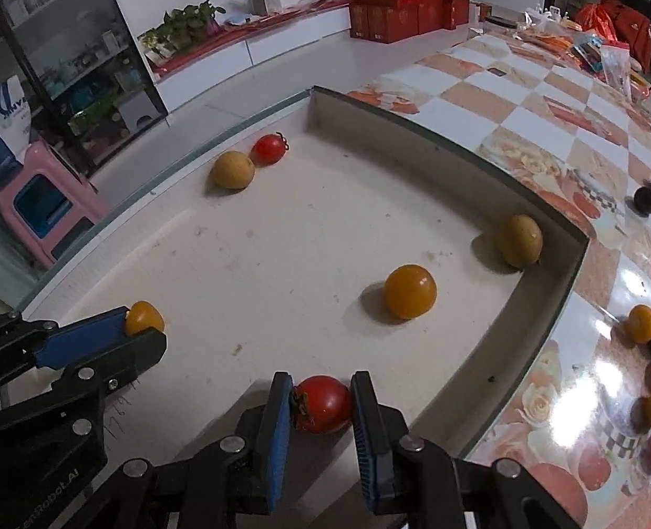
<question>Depth-wise, how much farther is the spot at pixel (436,113) than the spot at pixel (474,162)?
Options: 0.057 metres | 0.039 metres | 0.085 metres | 0.125 metres</question>
<answer>0.085 metres</answer>
<question>i need the depth for the spot at pixel (419,51)
Options: 1.669 metres | 0.195 metres | 0.815 metres | 0.398 metres</question>
<answer>1.669 metres</answer>
<question>For my depth test, please say which of the spot at pixel (134,295) and the spot at pixel (246,469) is the farther object.
Options: the spot at pixel (246,469) | the spot at pixel (134,295)</question>
<answer>the spot at pixel (134,295)</answer>
<question>Looking at this photo, is the spot at pixel (181,115) farther from the camera than the spot at pixel (493,171)?
Options: No | Yes</question>
<answer>Yes</answer>
